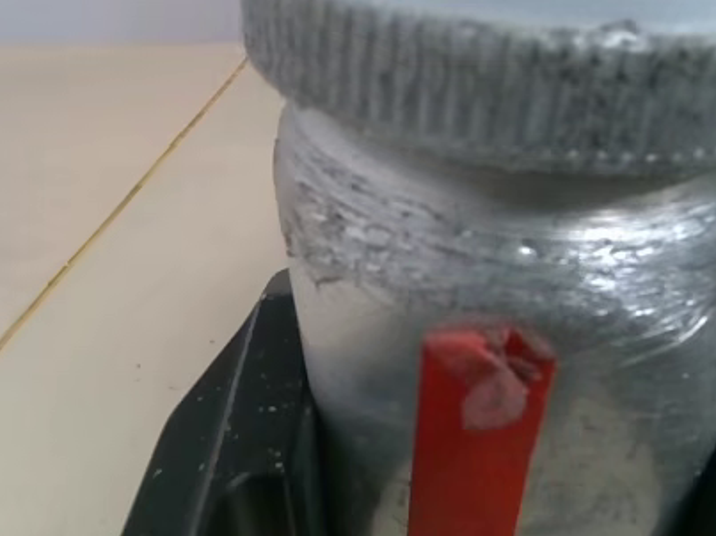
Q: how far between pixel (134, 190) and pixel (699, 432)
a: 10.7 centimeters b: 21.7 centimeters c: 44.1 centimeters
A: c
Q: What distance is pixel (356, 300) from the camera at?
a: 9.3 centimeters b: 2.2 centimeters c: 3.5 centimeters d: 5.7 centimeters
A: d
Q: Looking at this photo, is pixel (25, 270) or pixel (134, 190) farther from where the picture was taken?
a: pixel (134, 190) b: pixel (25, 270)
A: a
